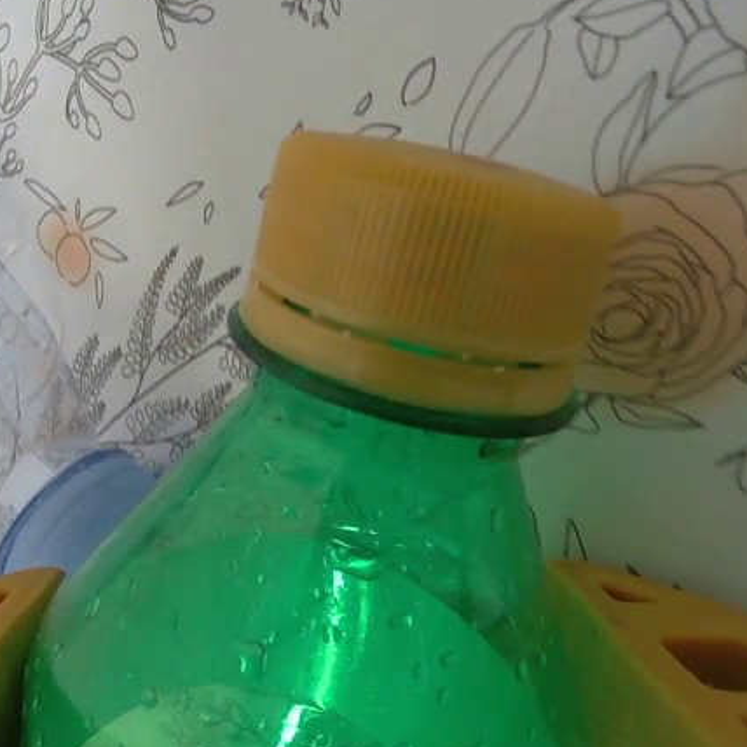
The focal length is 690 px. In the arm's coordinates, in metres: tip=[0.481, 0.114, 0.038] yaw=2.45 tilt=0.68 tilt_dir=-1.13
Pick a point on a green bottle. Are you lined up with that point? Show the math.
Green bottle: at (322, 630)
Spot straight below the gripper: (301, 600)
Gap right in the image: about 0.020 m
Gap up in the image: about 0.017 m, after correcting for the viewing angle (in raw pixels, the point is below the landing spot)
Image right, in the arm's axes = (cos(yaw), sin(yaw)) = (cos(2.45), sin(2.45)) = (-0.770, 0.638)
Image up, in the arm's axes = (-sin(yaw), cos(yaw)) = (-0.638, -0.770)
Move = gap right * image right + gap up * image up = 0.020 * (-0.770, 0.638) + 0.017 * (-0.638, -0.770) = (-0.026, 0.000) m
Target = tip + move = (0.481, 0.114) + (-0.026, 0.000) = (0.455, 0.114) m
Distance to move = sqrt((-0.026)^2 + 0.000^2) = 0.026 m
Lined up (within 0.02 m)? 0.026 >= 0.02, so no
